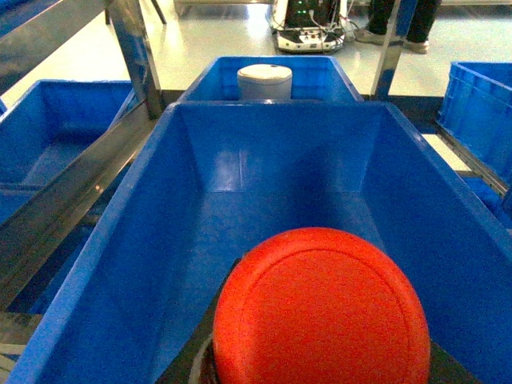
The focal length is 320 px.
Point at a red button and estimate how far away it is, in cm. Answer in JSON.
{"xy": [322, 307], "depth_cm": 6.1}
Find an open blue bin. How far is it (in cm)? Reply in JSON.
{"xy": [145, 201], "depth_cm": 35.2}
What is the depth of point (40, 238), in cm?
52.3
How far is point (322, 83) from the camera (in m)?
0.925
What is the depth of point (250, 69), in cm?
84.9
